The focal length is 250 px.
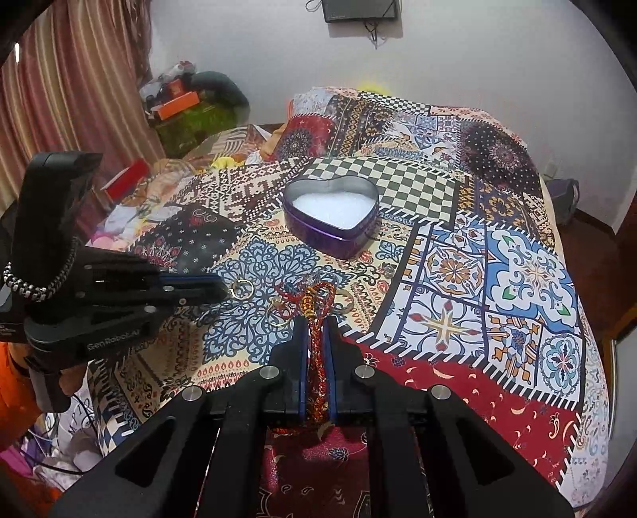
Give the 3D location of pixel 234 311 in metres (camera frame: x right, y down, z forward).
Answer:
(-0.059, 0.037, 0.183)

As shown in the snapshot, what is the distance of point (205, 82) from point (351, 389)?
179.5 centimetres

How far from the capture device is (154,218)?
337mm

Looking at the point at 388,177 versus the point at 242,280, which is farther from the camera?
the point at 388,177

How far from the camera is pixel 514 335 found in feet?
0.439

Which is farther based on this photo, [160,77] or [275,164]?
[160,77]

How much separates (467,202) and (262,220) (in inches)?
10.16

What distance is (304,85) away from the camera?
4.099ft

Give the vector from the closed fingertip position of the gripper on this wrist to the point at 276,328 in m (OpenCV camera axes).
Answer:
(-0.025, 0.009, 0.040)

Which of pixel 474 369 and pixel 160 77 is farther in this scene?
pixel 160 77

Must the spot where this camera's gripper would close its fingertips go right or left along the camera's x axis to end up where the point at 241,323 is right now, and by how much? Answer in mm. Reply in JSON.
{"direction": "left", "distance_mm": 52}

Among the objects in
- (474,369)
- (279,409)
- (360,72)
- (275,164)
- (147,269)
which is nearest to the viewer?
(279,409)

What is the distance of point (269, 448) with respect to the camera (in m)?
0.092

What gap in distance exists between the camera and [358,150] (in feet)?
1.653

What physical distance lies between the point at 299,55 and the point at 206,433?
1665 mm

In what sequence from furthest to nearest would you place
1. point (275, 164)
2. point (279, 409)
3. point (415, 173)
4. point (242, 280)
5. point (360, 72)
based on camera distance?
point (360, 72) → point (275, 164) → point (415, 173) → point (242, 280) → point (279, 409)

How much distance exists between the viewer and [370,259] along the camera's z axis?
223 mm

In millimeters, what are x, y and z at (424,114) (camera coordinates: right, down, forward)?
(359, -468, 607)

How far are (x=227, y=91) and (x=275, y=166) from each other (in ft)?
4.852

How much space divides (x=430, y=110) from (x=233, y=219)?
708 millimetres

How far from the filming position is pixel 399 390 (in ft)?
0.223

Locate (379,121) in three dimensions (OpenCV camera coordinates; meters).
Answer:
(0.181, -0.372, 0.550)

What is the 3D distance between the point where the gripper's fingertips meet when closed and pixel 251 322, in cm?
6.4

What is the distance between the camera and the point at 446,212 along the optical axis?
0.837 feet

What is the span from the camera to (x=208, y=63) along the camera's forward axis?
1.262 m

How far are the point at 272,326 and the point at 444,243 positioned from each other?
0.185 meters

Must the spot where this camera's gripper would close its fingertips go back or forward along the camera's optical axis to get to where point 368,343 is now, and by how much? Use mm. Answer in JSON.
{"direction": "forward", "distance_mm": 25}
